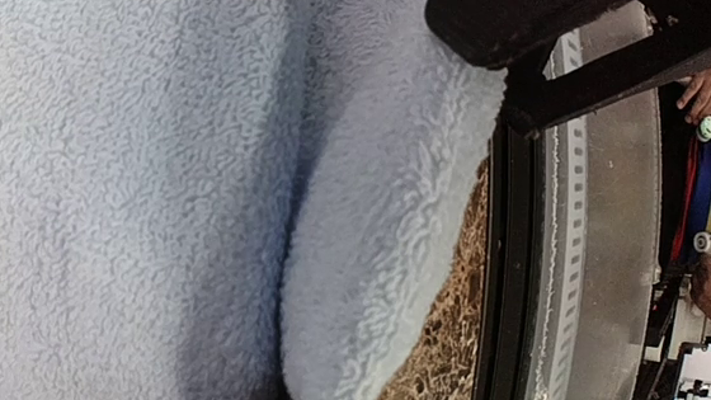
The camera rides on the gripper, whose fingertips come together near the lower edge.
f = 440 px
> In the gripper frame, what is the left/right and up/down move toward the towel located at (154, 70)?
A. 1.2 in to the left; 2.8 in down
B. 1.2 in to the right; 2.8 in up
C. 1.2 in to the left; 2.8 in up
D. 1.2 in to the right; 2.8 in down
C
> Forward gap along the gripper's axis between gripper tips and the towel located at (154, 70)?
0.5 in
